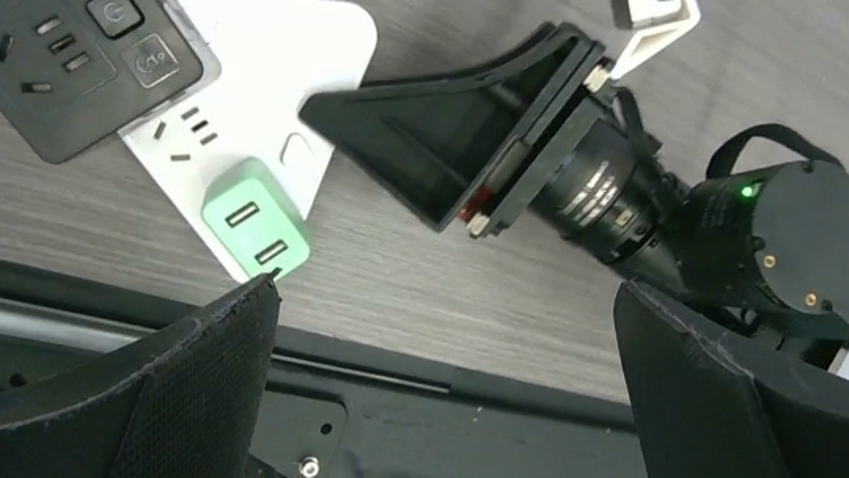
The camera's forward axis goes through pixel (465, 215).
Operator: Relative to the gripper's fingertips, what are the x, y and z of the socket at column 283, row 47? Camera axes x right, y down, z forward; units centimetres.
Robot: (-7.7, -9.3, 12.4)
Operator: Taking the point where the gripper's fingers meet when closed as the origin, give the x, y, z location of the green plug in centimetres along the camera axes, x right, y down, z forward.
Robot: (-7.9, -1.8, 9.0)
